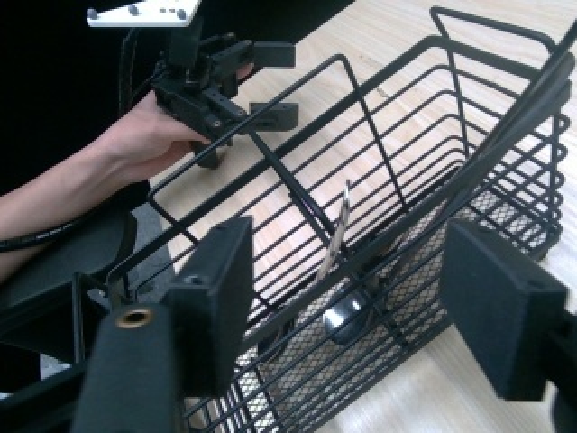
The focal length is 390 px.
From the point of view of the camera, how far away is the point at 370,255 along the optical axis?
5.29 inches

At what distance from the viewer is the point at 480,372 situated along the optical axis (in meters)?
0.210

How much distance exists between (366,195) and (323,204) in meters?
0.042

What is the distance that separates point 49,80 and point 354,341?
0.998 metres

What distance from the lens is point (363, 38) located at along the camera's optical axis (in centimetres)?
45.4

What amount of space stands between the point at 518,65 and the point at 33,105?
1069 mm

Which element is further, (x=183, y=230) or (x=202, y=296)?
(x=183, y=230)

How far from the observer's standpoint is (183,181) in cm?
45.0

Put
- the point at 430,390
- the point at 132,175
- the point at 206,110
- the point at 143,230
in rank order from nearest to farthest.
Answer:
1. the point at 430,390
2. the point at 206,110
3. the point at 132,175
4. the point at 143,230

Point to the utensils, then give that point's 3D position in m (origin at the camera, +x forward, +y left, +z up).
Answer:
[345,311], at (0.227, -0.033, -0.055)

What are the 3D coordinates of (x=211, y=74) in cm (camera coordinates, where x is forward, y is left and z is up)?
(35.8, 6.9, 12.8)

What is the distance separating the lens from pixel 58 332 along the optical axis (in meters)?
0.477

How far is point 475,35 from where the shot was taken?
0.370 metres

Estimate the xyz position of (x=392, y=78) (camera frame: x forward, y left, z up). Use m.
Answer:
(0.388, -0.105, 0.139)

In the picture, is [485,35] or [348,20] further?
[348,20]

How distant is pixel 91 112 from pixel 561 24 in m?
1.006

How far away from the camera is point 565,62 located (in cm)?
12.4

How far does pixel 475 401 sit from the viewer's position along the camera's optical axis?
204 mm
